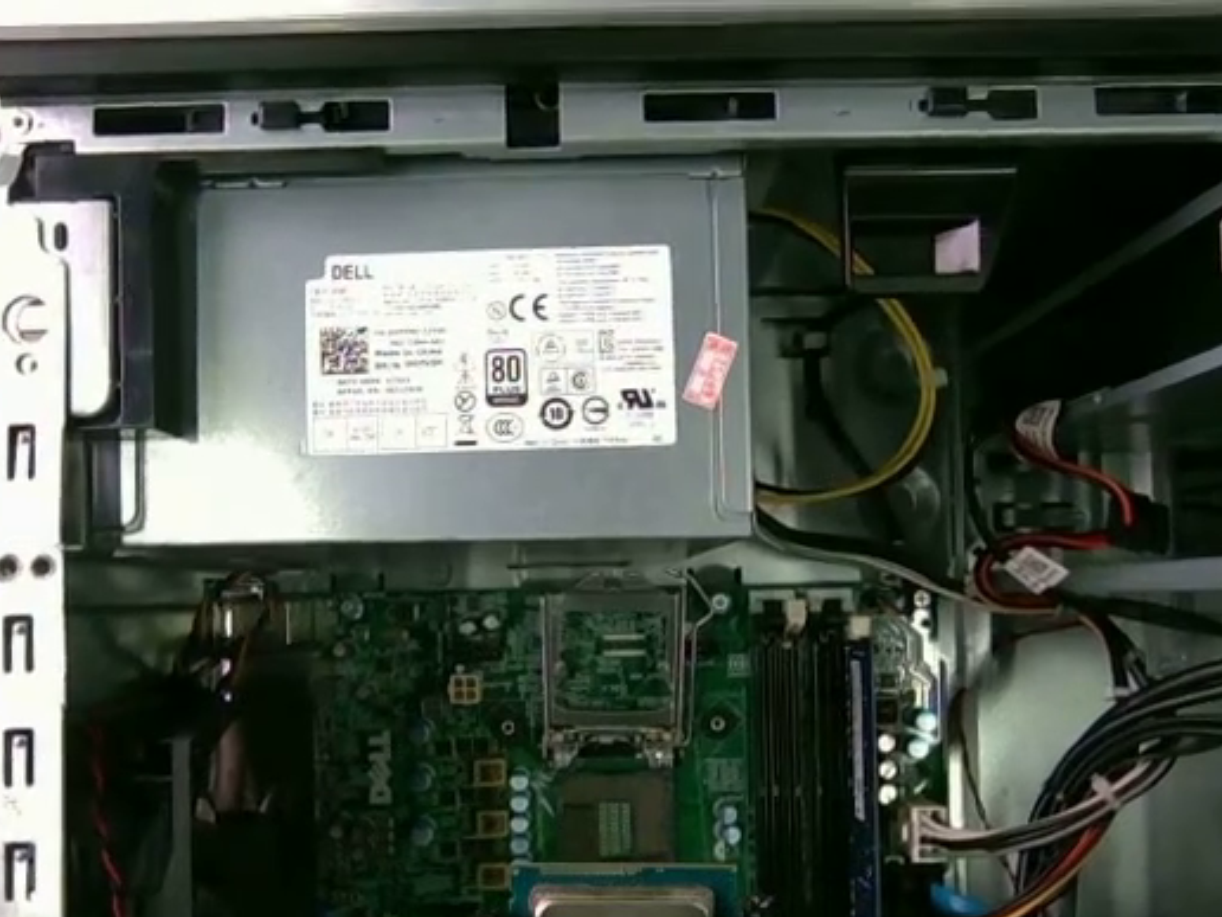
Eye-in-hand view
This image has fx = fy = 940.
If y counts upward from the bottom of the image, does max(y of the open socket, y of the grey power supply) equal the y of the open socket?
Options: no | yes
no
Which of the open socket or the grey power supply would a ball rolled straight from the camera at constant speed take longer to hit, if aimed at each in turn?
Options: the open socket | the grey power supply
the open socket
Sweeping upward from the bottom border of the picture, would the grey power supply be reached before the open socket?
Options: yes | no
no
